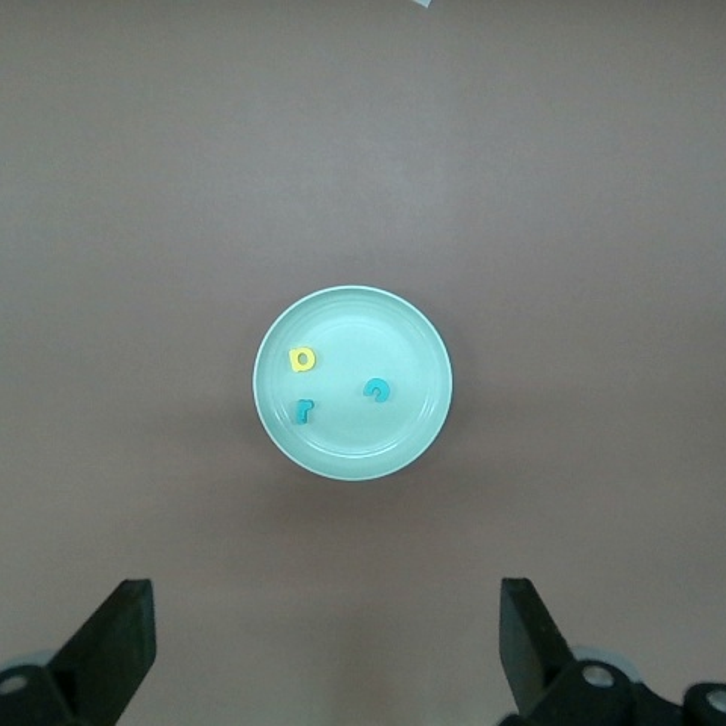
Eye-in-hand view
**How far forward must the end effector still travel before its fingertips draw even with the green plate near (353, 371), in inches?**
17.3 in

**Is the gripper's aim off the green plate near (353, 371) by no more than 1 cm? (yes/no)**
no

